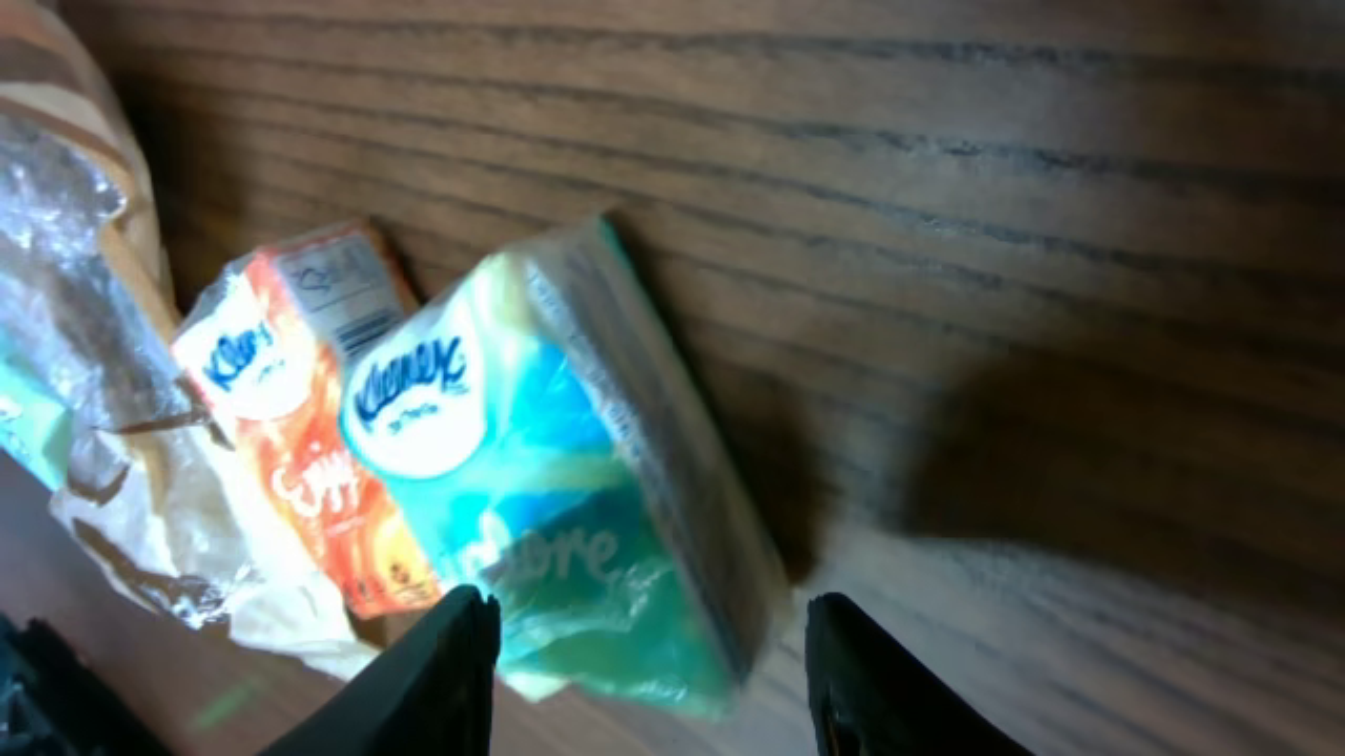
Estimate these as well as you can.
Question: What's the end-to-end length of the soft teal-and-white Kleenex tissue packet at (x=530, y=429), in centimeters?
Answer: 6.9 centimeters

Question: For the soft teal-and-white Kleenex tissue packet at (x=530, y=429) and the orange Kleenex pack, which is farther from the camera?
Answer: The orange Kleenex pack

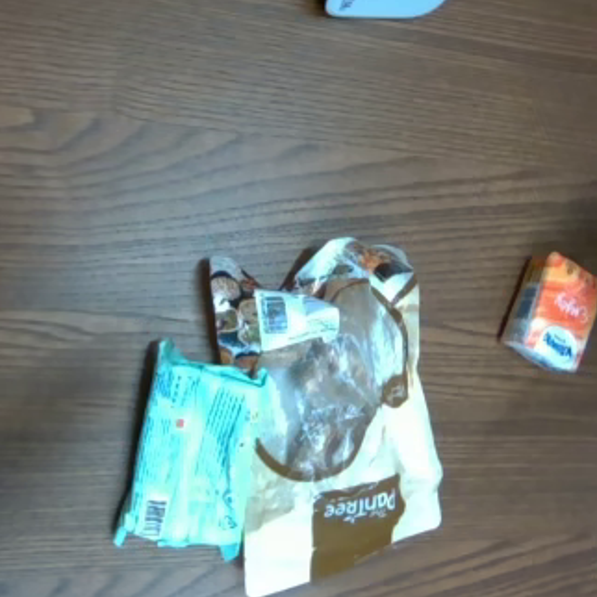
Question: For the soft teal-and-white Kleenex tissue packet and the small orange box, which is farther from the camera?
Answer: The small orange box

